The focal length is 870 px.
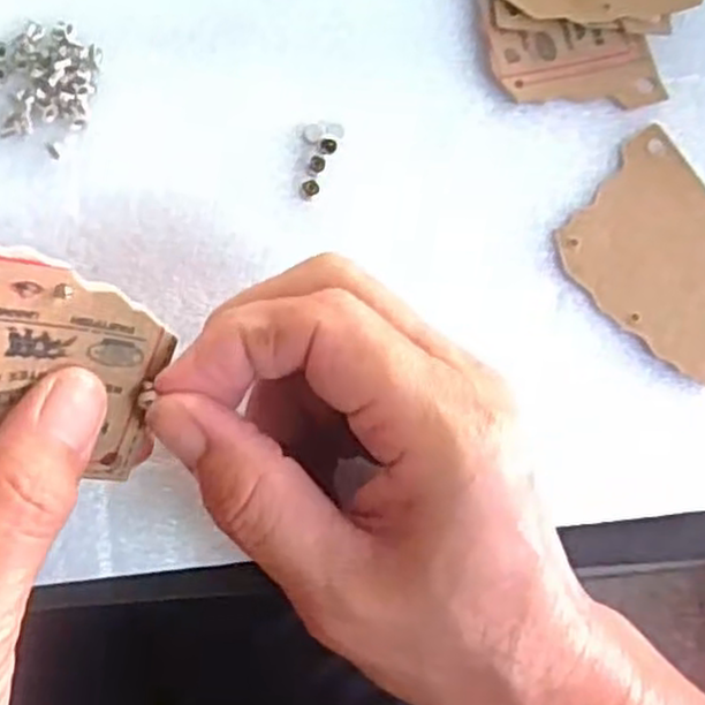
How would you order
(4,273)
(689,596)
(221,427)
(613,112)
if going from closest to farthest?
(4,273) → (221,427) → (613,112) → (689,596)

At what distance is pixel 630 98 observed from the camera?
0.309m

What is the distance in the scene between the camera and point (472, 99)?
294 millimetres

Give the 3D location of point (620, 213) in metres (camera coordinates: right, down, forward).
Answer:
(0.084, -0.044, 0.299)

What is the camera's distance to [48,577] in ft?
0.757

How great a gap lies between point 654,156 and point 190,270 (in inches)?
6.21

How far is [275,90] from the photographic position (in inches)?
10.93

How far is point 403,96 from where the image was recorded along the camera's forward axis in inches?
11.32

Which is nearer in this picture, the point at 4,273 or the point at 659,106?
the point at 4,273

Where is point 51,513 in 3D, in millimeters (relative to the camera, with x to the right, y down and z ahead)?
(-63, 34, 175)

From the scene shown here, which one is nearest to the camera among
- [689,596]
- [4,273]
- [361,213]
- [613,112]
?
[4,273]

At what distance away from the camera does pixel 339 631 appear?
0.645ft

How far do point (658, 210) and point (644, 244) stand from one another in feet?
0.043

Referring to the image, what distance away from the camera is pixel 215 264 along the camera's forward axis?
0.262 metres

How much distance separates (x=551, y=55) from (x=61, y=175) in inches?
6.50

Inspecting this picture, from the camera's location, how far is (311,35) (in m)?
0.284

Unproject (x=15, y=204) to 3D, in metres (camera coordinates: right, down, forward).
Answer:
(-0.101, -0.045, 0.250)

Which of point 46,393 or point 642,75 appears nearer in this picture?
point 46,393

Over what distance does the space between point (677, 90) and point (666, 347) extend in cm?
8.9

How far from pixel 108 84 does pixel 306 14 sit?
69 millimetres

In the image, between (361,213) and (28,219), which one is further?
(361,213)

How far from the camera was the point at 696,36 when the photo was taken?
319 mm

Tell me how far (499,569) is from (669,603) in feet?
3.298
